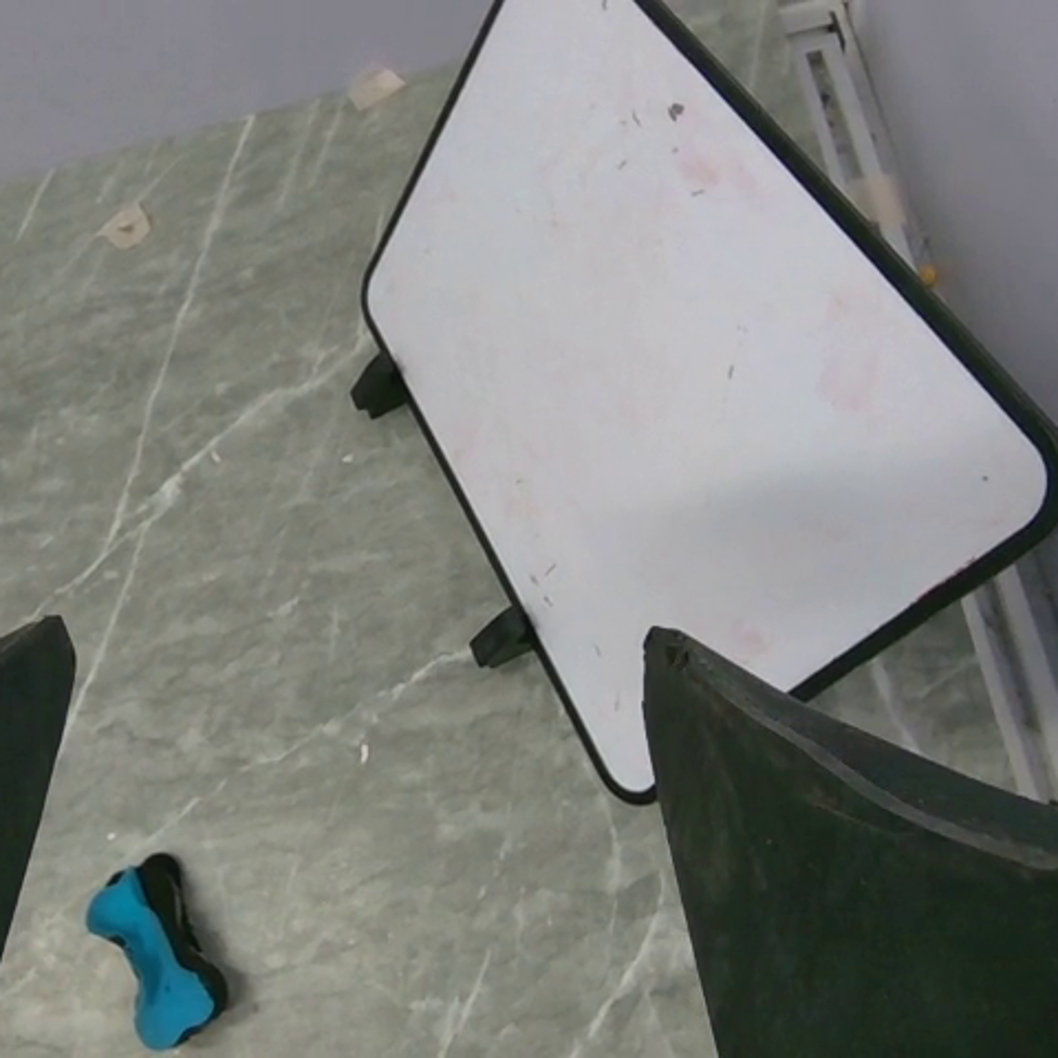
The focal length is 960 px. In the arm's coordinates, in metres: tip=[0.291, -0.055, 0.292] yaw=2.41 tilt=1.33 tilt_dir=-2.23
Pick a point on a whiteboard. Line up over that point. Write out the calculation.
Whiteboard: at (752, 461)
Going straight down, the gripper lands at: (565, 856)
Gap right in the picture: about 0.084 m
Gap up in the picture: about 0.107 m
Picture right, in the arm's axes = (cos(yaw), sin(yaw)) = (cos(2.41), sin(2.41)) = (-0.744, 0.668)
Picture up, in the arm's axes = (-sin(yaw), cos(yaw)) = (-0.668, -0.744)
Move = gap right * picture right + gap up * picture up = 0.084 * (-0.744, 0.668) + 0.107 * (-0.668, -0.744) = (-0.134, -0.023) m
Target = tip + move = (0.291, -0.055) + (-0.134, -0.023) = (0.157, -0.078) m
Distance to move = sqrt((-0.134)^2 + (-0.023)^2) = 0.136 m
Lined up before moving (within 0.02 m)? 0.136 >= 0.02, so no
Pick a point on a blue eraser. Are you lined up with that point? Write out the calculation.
Blue eraser: at (135, 913)
Going straight down, the gripper lands at: (565, 856)
Gap right in the picture: about -0.182 m
Gap up in the picture: about -0.021 m
Picture right, in the arm's axes = (cos(yaw), sin(yaw)) = (cos(2.41), sin(2.41)) = (-0.744, 0.668)
Picture up, in the arm's axes = (-sin(yaw), cos(yaw)) = (-0.668, -0.744)
Move = gap right * picture right + gap up * picture up = -0.182 * (-0.744, 0.668) + (-0.021) * (-0.668, -0.744) = (0.149, -0.106) m
Target = tip + move = (0.291, -0.055) + (0.149, -0.106) = (0.440, -0.161) m
Distance to move = sqrt(0.149^2 + (-0.106)^2) = 0.183 m
Lined up (within 0.02 m)? 0.183 >= 0.02, so no
